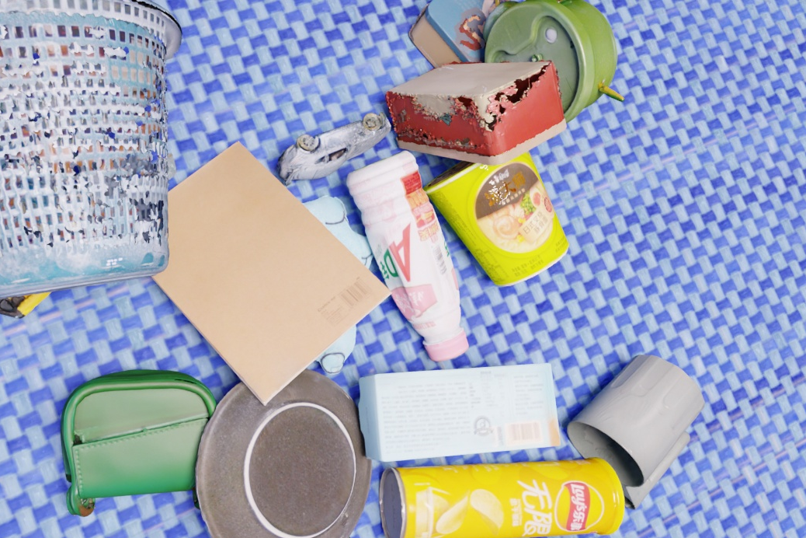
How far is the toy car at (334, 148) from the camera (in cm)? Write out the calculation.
Opposite edges: (277, 165), (390, 129)
Real size: about 11.4 cm
Size in the image = sqrt((390 - 277)^2 + (165 - 129)^2) = 119 px
Focal length: about 710 px
Distance = focal length * real size / size in the image = 710 * 11.4 / 119 = 68.0 cm
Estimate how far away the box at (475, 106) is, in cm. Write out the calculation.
Opposite edges: (390, 117), (563, 111)
Real size: about 15.9 cm
Size in the image = sqrt((563 - 390)^2 + (117 - 111)^2) = 173 px
Distance = focal length * real size / size in the image = 710 * 15.9 / 173 = 65.3 cm
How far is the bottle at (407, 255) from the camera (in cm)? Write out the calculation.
Opposite edges: (376, 161), (453, 359)
Real size: about 20.0 cm
Size in the image = sqrt((453 - 376)^2 + (359 - 161)^2) = 212 px
Distance = focal length * real size / size in the image = 710 * 20.0 / 212 = 67.0 cm
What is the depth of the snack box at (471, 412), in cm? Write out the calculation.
Opposite edges: (358, 420), (555, 402)
Real size: about 17.8 cm
Size in the image = sqrt((555 - 358)^2 + (420 - 402)^2) = 198 px
Distance = focal length * real size / size in the image = 710 * 17.8 / 198 = 63.8 cm
